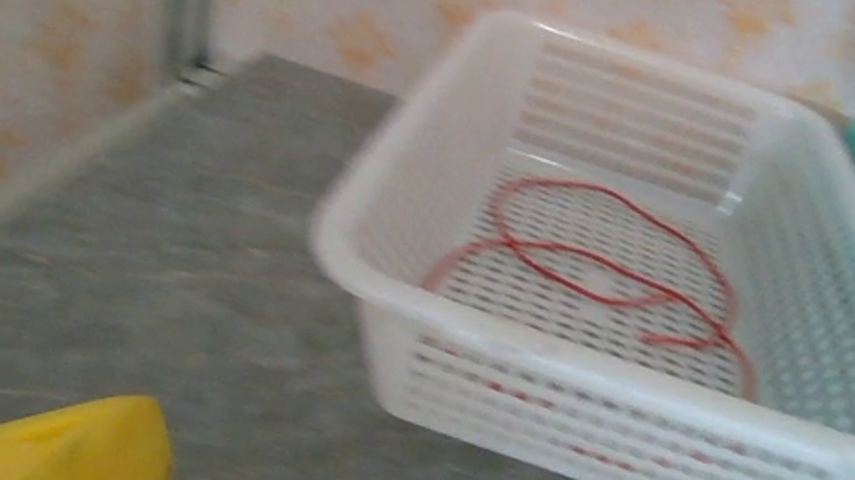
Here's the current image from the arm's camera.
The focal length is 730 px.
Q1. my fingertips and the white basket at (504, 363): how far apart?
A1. From the end effector fingertips to the white basket at (504, 363) it is 17.1 centimetres.

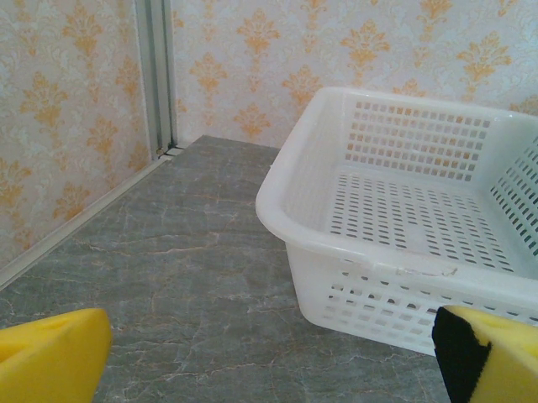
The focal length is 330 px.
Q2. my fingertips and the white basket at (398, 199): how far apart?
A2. From the end effector fingertips to the white basket at (398, 199) it is 34.2 centimetres.

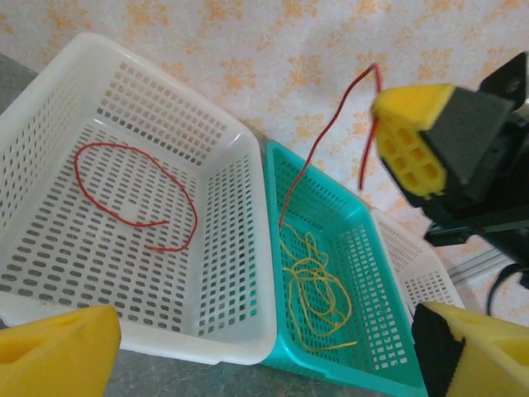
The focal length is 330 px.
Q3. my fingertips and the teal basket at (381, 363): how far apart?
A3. From the end effector fingertips to the teal basket at (381, 363) it is 44.7 centimetres.

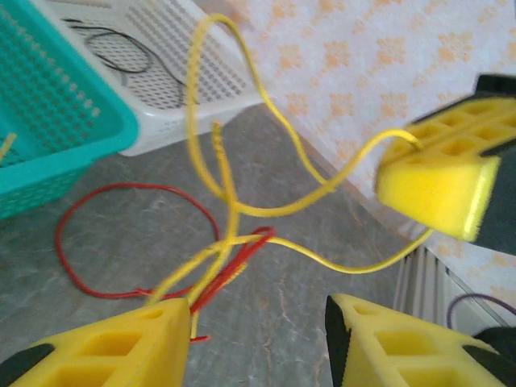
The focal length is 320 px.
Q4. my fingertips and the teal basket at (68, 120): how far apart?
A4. From the end effector fingertips to the teal basket at (68, 120) it is 27.8 centimetres.

